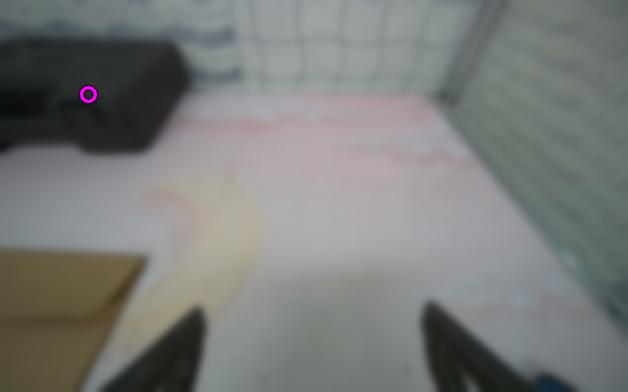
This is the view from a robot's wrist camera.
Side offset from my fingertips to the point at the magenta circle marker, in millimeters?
225 to the left

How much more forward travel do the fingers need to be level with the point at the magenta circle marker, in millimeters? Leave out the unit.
172

